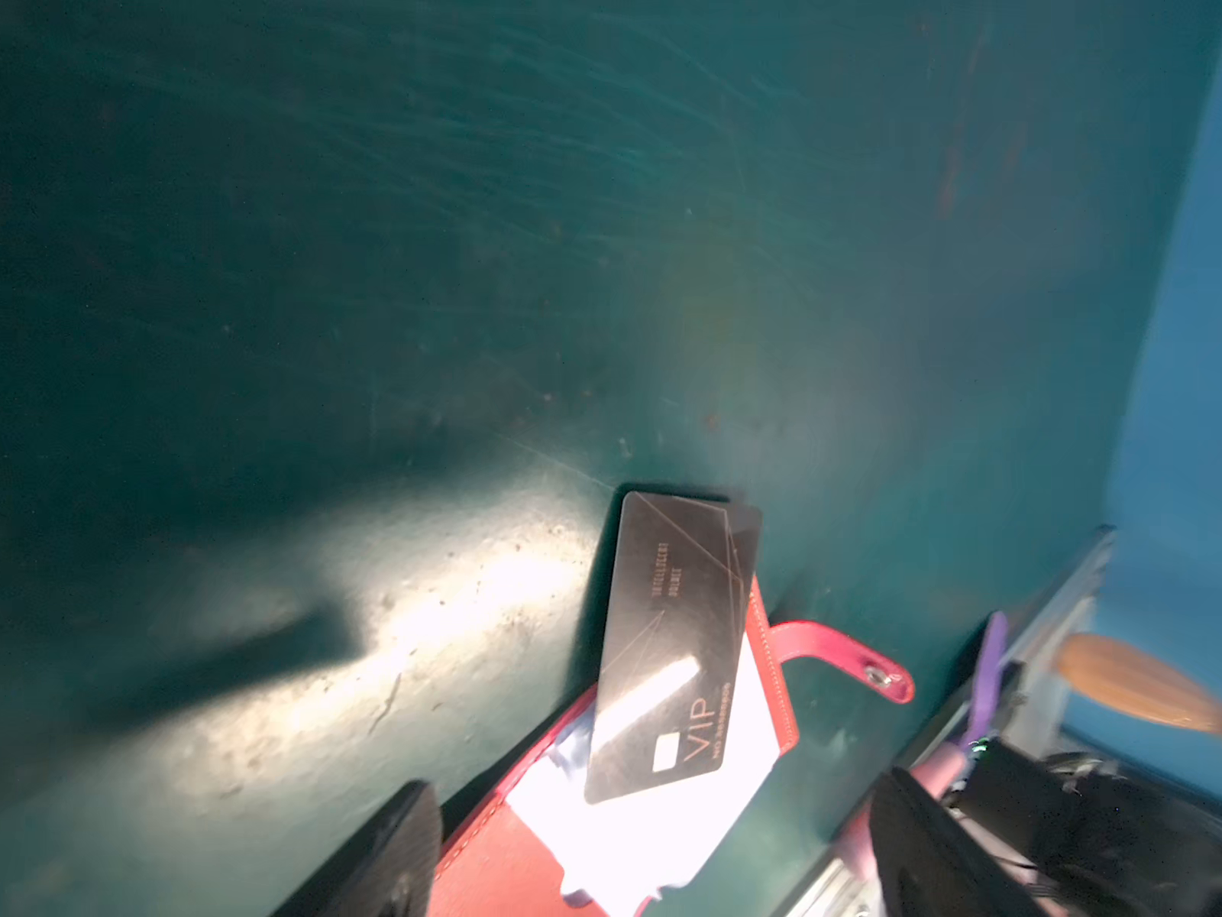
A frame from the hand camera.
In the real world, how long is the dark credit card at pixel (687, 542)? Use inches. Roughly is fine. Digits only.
4

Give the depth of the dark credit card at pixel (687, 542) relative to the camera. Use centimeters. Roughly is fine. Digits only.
15

